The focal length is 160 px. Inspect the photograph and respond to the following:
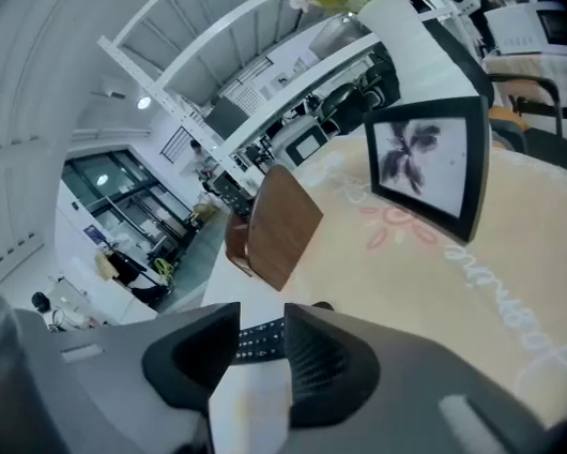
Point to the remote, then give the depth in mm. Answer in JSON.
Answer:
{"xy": [258, 341], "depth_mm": 164}

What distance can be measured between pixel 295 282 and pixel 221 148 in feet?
2.034

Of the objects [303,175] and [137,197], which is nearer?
[303,175]

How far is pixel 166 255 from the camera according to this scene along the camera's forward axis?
3.408 metres

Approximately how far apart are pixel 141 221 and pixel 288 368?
5.102 meters

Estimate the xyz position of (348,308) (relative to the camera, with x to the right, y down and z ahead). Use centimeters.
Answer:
(6.7, 8.2, 15.1)

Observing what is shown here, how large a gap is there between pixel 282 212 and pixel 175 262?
4.290 m

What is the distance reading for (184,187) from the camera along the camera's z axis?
17.521 feet

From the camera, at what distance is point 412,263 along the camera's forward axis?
0.450ft

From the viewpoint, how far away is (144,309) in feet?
6.302

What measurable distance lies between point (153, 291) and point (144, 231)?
1909mm

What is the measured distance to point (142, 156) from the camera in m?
4.308

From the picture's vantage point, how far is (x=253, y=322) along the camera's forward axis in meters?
0.215

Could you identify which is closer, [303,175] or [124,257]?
[303,175]

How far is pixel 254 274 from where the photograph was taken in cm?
28.6

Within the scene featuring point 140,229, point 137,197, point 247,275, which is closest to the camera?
point 247,275

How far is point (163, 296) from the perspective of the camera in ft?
8.149

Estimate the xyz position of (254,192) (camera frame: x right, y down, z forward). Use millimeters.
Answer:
(-51, -61, 276)
